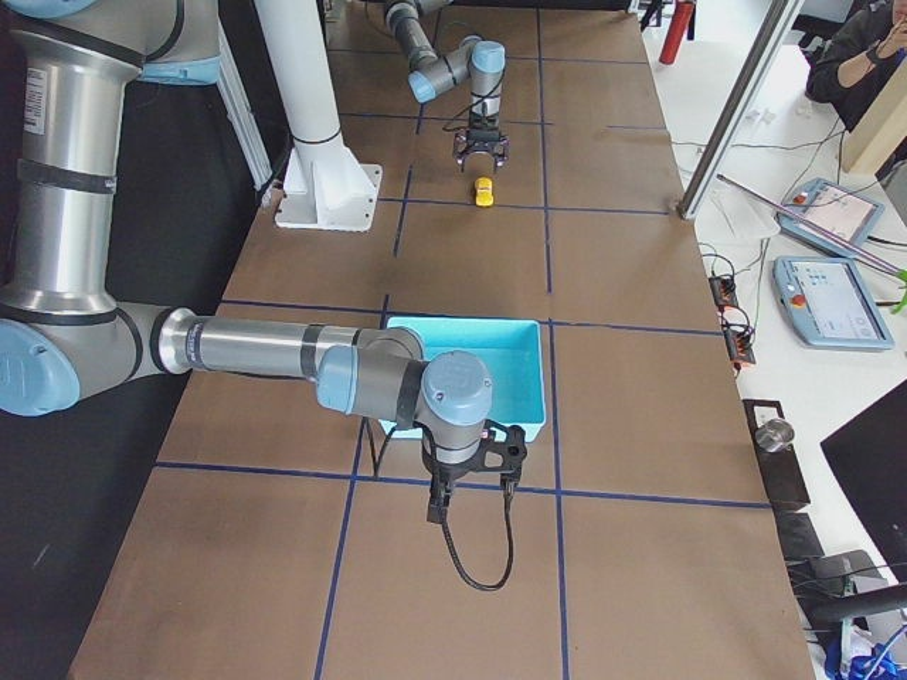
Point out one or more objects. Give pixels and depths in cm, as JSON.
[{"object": "yellow beetle toy car", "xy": [483, 184], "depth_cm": 147.4}, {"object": "silver metal cup", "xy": [771, 435], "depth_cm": 108.3}, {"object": "red fire extinguisher", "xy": [669, 53], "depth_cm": 209.0}, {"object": "aluminium frame post", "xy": [780, 21], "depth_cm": 101.7}, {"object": "silver metal rod", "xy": [815, 225], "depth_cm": 150.0}, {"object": "black monitor corner", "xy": [869, 452], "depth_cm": 89.9}]
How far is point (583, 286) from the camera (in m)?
1.303
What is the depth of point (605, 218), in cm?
144.9
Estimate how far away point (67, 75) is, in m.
0.533
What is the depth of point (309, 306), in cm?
126.5
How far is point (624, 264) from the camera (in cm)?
134.7
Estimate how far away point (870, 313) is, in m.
1.352
